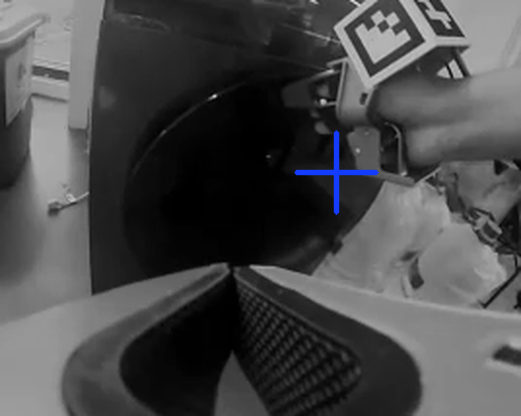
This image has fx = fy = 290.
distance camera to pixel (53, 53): 1.057 m
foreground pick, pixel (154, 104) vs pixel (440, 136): Pixel (440, 136)
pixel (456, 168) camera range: 1.496 m
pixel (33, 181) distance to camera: 0.857 m
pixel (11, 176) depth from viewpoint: 0.772 m
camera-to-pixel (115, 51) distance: 0.278 m
